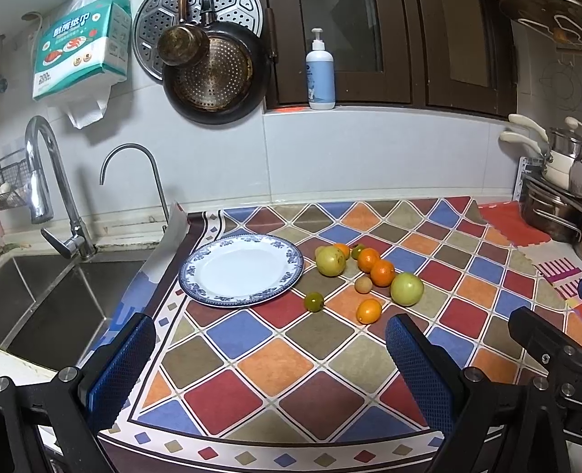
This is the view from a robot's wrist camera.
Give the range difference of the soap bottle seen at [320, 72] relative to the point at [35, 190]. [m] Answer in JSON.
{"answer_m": 0.203}
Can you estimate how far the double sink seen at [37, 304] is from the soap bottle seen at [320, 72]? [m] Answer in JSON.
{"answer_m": 0.817}
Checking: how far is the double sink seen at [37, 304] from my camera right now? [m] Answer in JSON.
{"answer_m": 0.421}
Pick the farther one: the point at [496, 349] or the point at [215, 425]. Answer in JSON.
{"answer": "point at [496, 349]"}
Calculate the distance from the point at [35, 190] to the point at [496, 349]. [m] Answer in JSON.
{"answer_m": 0.750}
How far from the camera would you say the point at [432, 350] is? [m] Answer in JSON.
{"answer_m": 0.080}
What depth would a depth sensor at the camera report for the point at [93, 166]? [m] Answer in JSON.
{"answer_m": 0.583}
